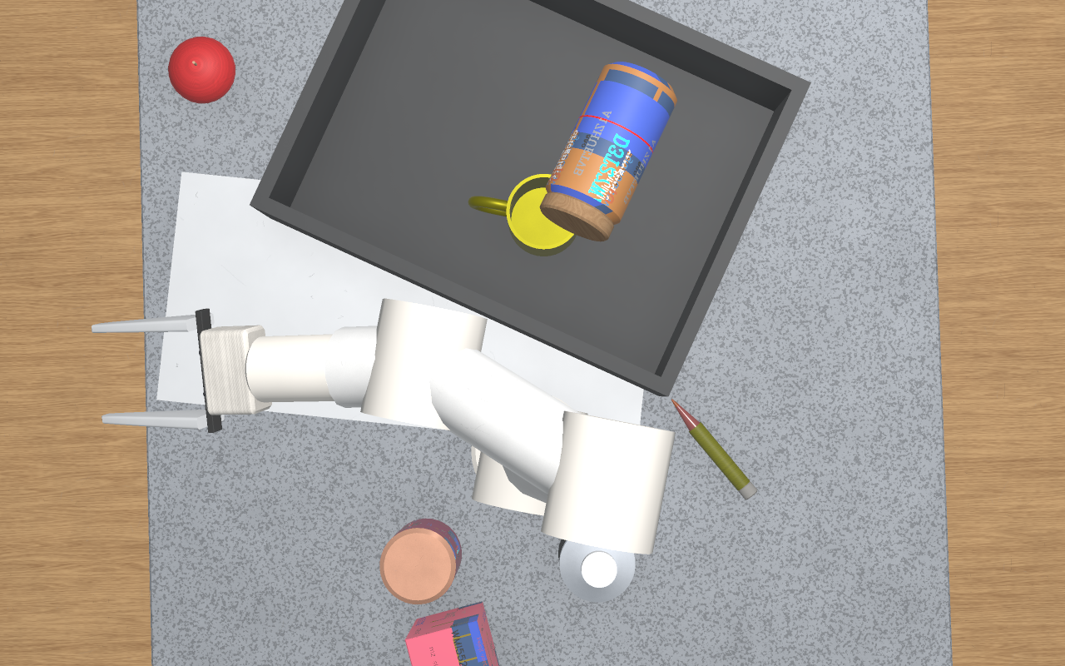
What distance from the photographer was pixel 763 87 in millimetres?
1569

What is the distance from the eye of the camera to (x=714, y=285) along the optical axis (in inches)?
59.92

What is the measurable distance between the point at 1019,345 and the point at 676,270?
1.060 metres

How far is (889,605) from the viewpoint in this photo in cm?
163.2

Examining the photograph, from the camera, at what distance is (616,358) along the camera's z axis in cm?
152.0

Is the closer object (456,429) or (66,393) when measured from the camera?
(456,429)

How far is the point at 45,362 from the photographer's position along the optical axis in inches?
99.92

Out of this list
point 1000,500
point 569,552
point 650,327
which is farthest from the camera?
point 1000,500

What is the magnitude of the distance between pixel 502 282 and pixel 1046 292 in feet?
3.869

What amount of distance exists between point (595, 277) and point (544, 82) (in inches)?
7.46

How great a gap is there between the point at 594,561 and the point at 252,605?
0.356 m

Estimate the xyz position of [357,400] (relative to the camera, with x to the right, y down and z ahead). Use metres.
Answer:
(-0.137, 0.053, 1.369)

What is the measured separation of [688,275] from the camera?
164.0 cm

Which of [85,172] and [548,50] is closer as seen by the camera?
[548,50]

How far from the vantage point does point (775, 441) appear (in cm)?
163.8

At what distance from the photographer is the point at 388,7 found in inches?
64.94

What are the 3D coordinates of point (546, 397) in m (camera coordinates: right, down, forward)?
(0.010, 0.048, 1.305)
